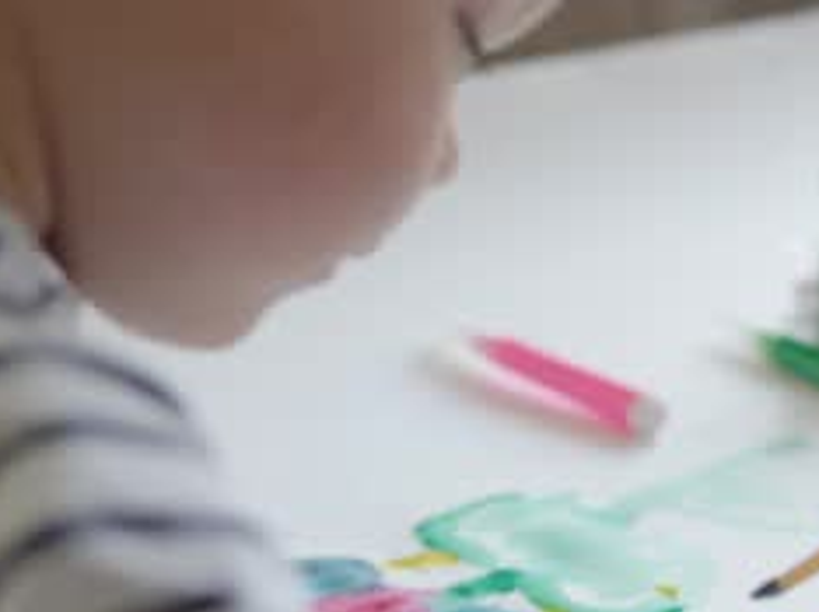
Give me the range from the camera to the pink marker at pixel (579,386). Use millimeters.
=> 1631 mm
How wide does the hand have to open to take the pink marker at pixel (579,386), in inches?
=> 0.6 in
